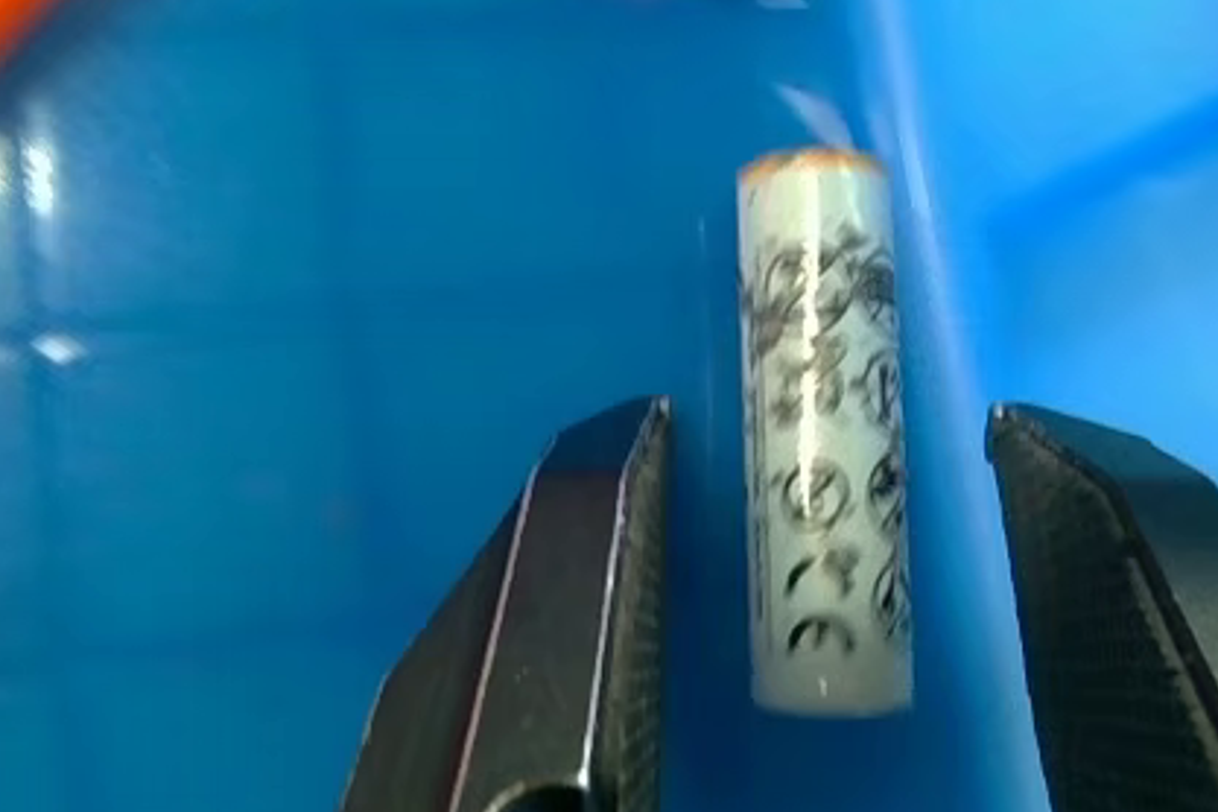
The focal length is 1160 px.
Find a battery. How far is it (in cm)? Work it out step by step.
Pixel: (825, 430)
Edges: (813, 150), (834, 716)
Size in pixels = √((834 − 813)² + (716 − 150)²) = 566 px
Physical size ≈ 4.7 cm
Distance from the camera = focal length × physical size / size in pixels = 1160 × 4.7 / 566 = 9.6 cm
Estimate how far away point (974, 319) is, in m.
0.107
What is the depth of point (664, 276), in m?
0.104
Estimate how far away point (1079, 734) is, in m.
0.076
